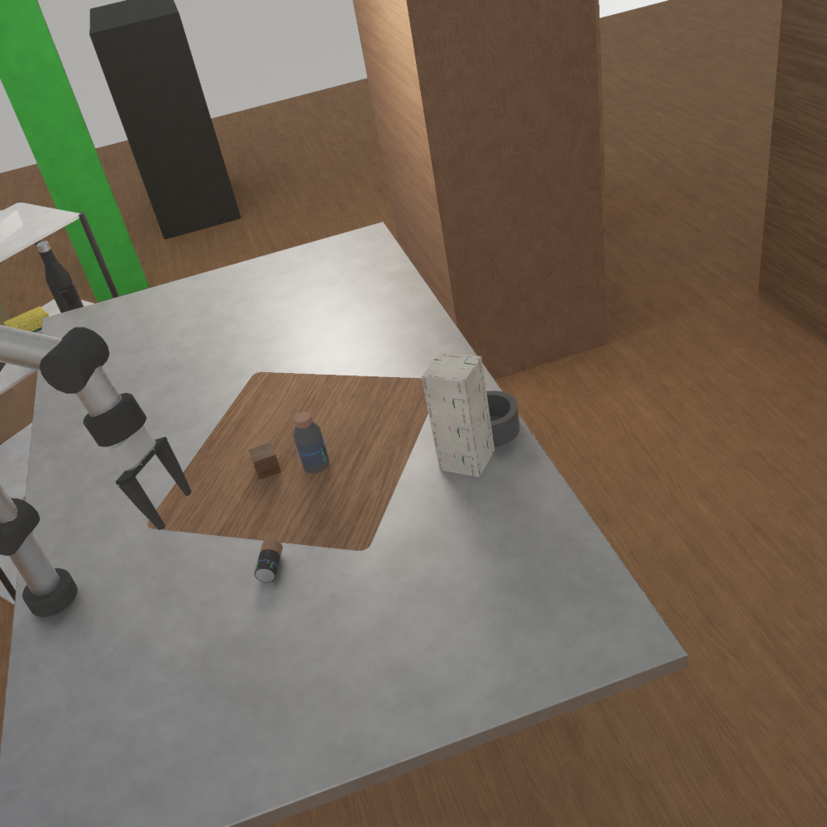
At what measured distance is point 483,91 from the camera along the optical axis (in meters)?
2.295

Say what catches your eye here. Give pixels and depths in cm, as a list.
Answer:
- block (265, 461): 153.6 cm
- bottle (310, 443): 150.3 cm

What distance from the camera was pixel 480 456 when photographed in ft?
4.780

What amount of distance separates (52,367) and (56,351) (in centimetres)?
2.1

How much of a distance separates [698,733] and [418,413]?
0.858m

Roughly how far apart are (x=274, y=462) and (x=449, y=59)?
4.063ft

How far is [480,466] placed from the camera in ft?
4.788

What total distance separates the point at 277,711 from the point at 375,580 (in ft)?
0.802

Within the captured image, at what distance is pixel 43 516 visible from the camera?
1571 millimetres

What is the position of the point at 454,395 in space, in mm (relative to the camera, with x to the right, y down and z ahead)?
(64, -28, 1374)

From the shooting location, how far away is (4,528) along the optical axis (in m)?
1.266

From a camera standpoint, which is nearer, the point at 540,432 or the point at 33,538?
the point at 33,538

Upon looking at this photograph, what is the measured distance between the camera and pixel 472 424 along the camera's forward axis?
4.603ft

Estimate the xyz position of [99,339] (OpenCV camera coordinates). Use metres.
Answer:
(-0.390, -0.092, 1.095)

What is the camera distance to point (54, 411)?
184.3 cm

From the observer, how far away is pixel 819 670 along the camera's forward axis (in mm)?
1826

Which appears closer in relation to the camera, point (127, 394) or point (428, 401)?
point (127, 394)

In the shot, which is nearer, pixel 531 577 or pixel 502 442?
pixel 531 577
